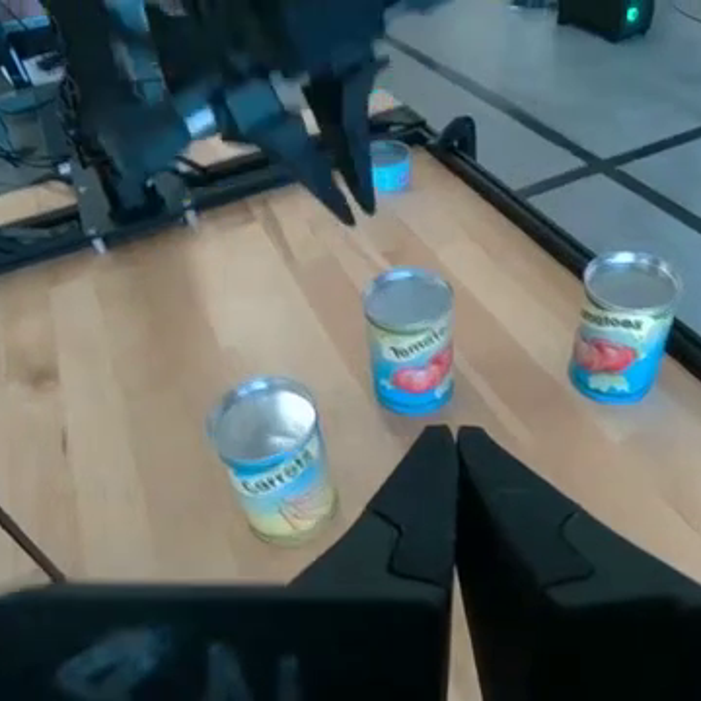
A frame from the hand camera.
Input: Could you tell me the width of the blue can at (407, 295)?
(A) 65.5 cm (B) 13.5 cm (C) 29.8 cm (D) 6.2 cm
Output: (D) 6.2 cm
Input: Depth to the pale-topped can at (265, 417), please.
(A) 39.0 cm (B) 61.6 cm
Output: (A) 39.0 cm
Input: need width of the pale-topped can at (265, 417)
(A) 11.9 cm (B) 6.1 cm
Output: (B) 6.1 cm
Input: how big is the blue can at (407, 295) lengthwise
(A) 5.2 cm (B) 11.4 cm (C) 7.7 cm
Output: (B) 11.4 cm
Input: Could you tell me how long the pale-topped can at (265, 417) is in the real world?
(A) 23.3 cm (B) 11.1 cm
Output: (B) 11.1 cm
